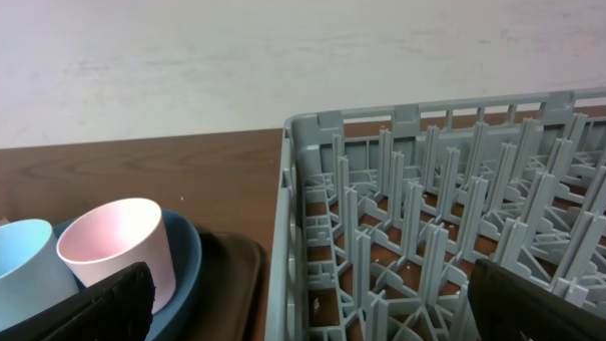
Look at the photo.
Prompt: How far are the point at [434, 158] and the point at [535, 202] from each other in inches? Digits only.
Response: 4.7

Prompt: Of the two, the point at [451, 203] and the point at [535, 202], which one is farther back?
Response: point at [451, 203]

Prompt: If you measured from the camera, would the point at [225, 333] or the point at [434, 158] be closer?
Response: point at [225, 333]

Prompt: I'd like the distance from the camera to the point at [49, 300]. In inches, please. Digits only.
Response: 9.8

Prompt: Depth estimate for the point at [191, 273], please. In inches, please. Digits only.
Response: 11.0

